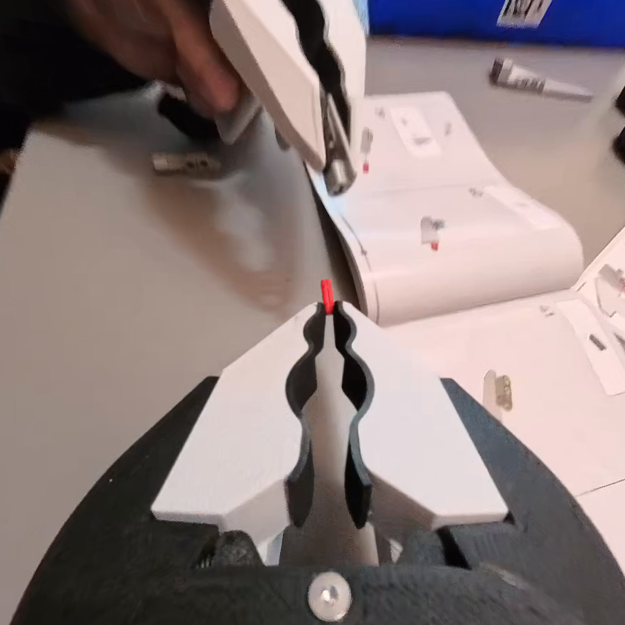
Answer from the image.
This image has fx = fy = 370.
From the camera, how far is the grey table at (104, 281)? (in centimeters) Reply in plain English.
In this image, the depth of the grey table at (104, 281) is roughly 19.5 cm.
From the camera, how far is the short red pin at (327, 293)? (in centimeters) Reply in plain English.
In this image, the depth of the short red pin at (327, 293) is roughly 15.0 cm.
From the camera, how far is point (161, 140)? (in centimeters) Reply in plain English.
In this image, the depth of point (161, 140) is roughly 25.3 cm.
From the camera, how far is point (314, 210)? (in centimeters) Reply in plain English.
In this image, the depth of point (314, 210) is roughly 22.9 cm.
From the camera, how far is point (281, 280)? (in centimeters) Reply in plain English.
In this image, the depth of point (281, 280) is roughly 20.1 cm.
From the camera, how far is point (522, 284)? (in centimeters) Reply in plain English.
In this image, the depth of point (522, 284) is roughly 19.4 cm.
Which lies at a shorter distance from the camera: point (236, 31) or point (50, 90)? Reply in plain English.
Depth-wise, of point (236, 31) and point (50, 90), the nearer is point (236, 31).
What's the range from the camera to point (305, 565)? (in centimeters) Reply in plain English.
The picture puts point (305, 565) at a depth of 13.3 cm.
